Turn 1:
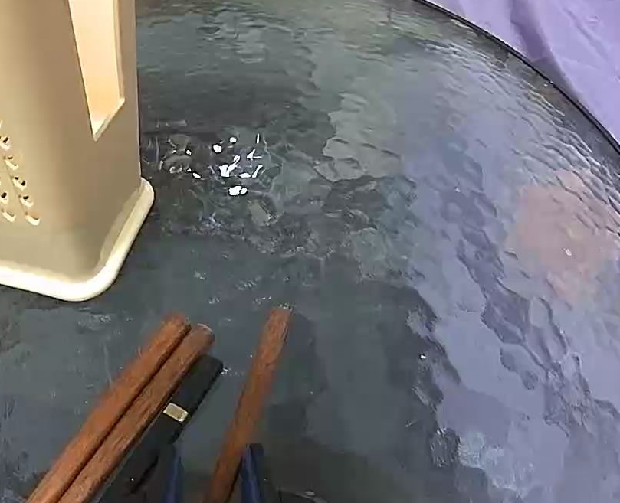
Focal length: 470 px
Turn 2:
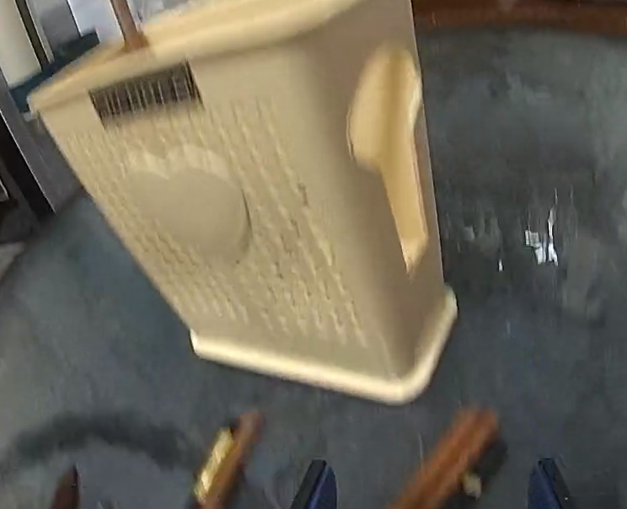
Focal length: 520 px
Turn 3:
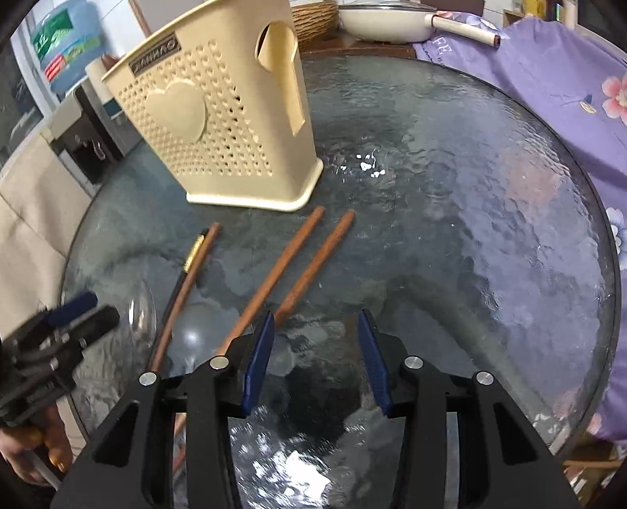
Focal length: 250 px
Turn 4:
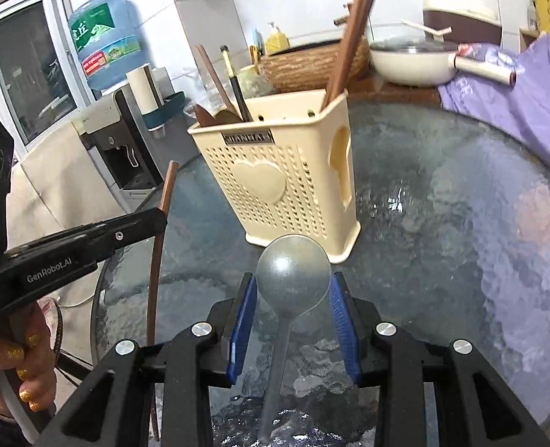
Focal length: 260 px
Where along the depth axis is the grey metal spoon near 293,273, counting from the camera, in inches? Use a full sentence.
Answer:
From the viewpoint of this photo, the grey metal spoon near 293,273 is 4.8 in away.
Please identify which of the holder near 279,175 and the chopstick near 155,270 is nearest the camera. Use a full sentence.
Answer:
Between the chopstick near 155,270 and the holder near 279,175, the nearer to the camera turns out to be the chopstick.
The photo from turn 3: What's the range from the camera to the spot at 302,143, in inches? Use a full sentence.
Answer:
The camera sees the spot at 302,143 at a depth of 6.6 in.
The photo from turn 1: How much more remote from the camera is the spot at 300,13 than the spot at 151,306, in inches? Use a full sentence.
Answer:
Seen from the camera, the spot at 300,13 lies further off than the spot at 151,306 by about 8.0 in.
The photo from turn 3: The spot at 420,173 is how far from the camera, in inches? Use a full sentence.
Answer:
In camera coordinates, the spot at 420,173 has a depth of 7.5 in.
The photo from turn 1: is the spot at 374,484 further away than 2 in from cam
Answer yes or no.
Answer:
Yes.
